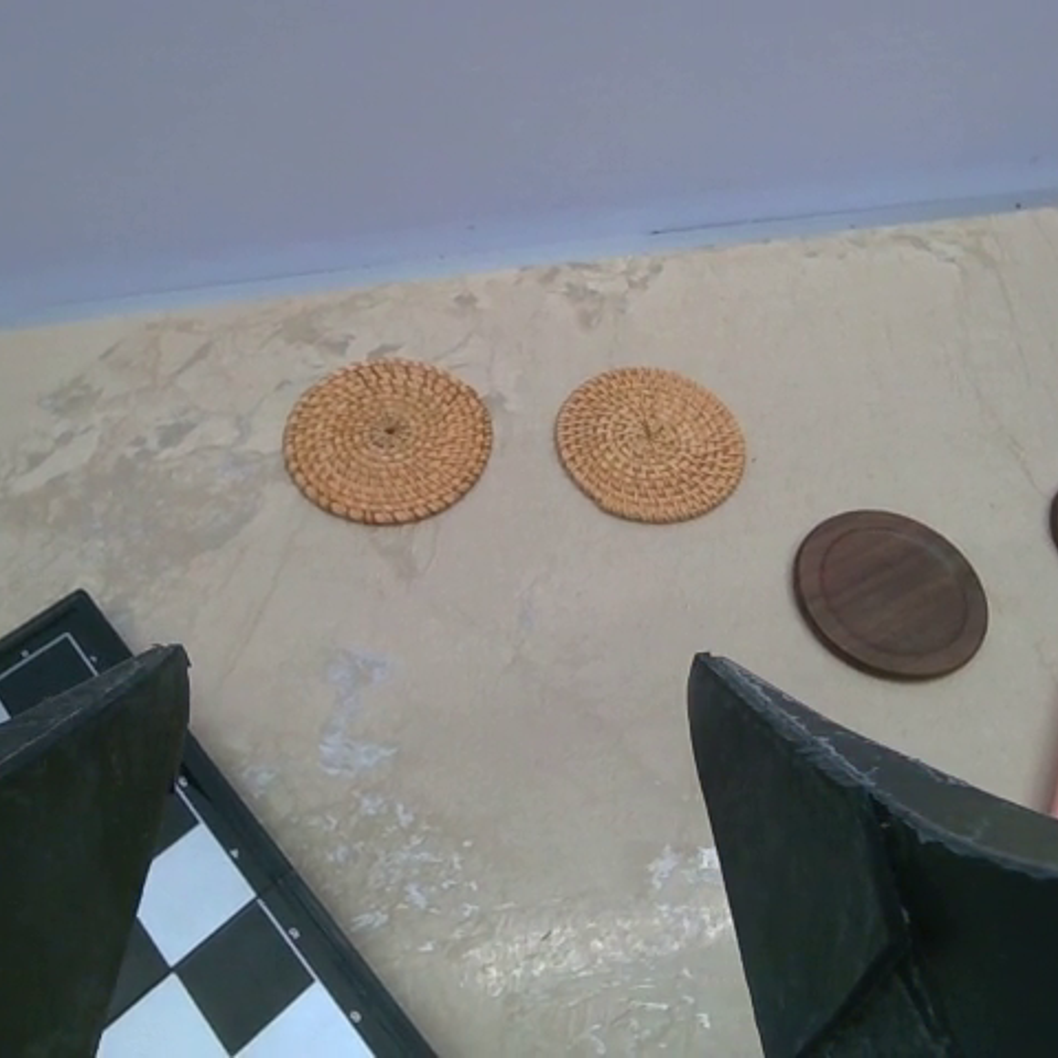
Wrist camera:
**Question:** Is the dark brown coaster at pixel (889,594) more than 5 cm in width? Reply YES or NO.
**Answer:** YES

